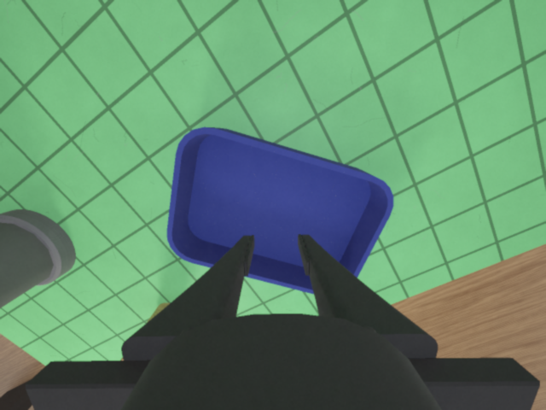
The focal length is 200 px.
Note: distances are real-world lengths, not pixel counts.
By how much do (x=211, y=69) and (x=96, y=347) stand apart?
15.83 inches

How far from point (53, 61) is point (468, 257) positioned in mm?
448

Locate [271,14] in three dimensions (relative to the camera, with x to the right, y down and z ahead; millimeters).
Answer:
(-1, -149, 160)

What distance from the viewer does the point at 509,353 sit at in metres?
1.340

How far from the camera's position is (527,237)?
0.216 m

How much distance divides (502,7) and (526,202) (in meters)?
0.173

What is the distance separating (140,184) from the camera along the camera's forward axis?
21.1 centimetres

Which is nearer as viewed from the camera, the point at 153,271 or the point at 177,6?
the point at 177,6

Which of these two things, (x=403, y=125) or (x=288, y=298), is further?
(x=288, y=298)

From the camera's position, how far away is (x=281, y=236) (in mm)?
223

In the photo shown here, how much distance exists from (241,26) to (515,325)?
2.066m

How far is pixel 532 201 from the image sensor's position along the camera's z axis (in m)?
0.203

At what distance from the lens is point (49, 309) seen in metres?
0.277

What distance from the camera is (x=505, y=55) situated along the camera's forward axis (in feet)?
0.536

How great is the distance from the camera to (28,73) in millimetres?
180

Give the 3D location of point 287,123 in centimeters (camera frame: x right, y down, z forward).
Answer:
(1.3, -7.4, 18.7)

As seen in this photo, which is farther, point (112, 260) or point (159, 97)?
point (112, 260)
